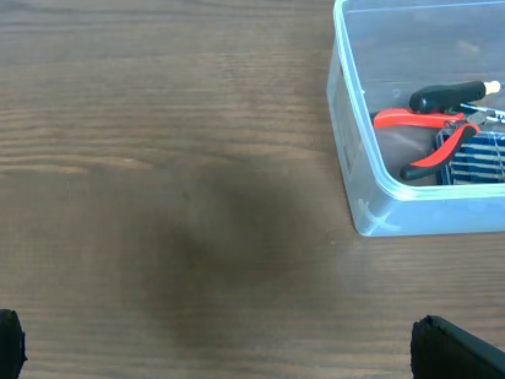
The TCP, moving up or down in the tool frame to center on the container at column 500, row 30, needs to go 5 centimetres up.
In the pointing direction, the distance still to close between the jaws and the container is 30 centimetres.
In this image, the container sits on the gripper's right.
